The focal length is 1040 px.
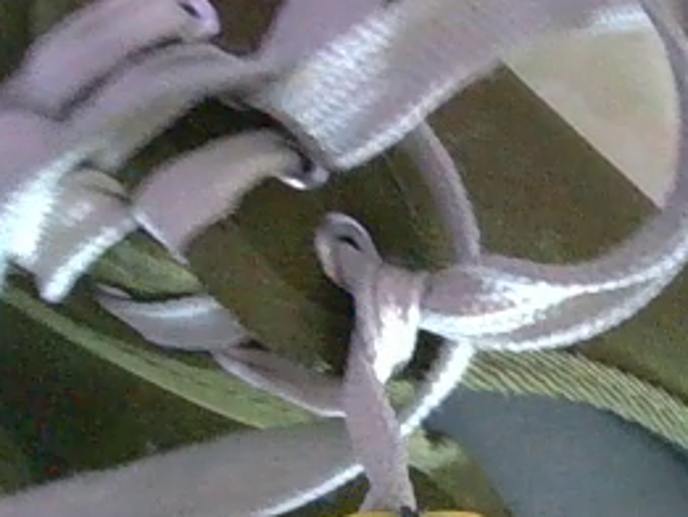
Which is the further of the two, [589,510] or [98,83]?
[589,510]

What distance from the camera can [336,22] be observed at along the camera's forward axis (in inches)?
4.95

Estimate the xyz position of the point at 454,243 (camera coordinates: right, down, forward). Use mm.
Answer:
(12, -2, 111)

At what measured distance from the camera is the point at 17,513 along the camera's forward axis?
0.123 m

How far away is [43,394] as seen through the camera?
0.423 ft

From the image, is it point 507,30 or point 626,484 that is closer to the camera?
point 507,30

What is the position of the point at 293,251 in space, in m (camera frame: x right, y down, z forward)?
(-0.005, -0.001, 0.106)

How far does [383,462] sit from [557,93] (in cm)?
11.9

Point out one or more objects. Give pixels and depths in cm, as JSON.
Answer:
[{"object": "small knot", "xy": [394, 294], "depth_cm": 10.2}]

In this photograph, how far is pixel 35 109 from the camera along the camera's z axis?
11.1cm

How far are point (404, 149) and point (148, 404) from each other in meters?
0.046

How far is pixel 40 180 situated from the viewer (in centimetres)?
10.7

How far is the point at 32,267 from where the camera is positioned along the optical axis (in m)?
0.110

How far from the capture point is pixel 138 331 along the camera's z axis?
0.116m

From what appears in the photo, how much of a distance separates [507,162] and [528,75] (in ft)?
0.233

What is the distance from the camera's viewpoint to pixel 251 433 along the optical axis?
12.0cm

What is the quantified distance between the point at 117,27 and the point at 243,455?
0.049m
